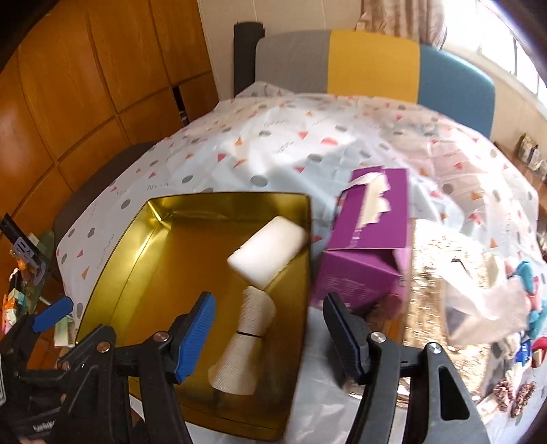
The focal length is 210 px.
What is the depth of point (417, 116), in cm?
49.5
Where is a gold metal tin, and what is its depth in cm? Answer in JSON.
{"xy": [116, 254], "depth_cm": 26.0}
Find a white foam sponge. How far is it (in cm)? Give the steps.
Location: (268, 250)
Endpoints: (242, 277), (294, 222)
Apparent size = √((294 - 242)² + (277 - 222)²) = 76 px
Actual size ≈ 10.0 cm
Depth = focal length · actual size / apparent size = 210 · 10.0 / 76 = 27.6 cm
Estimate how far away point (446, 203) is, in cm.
29.9
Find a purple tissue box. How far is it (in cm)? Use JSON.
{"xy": [369, 239], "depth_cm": 12.3}
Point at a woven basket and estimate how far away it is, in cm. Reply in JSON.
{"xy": [444, 259], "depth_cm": 13.5}
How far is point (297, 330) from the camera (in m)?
0.21
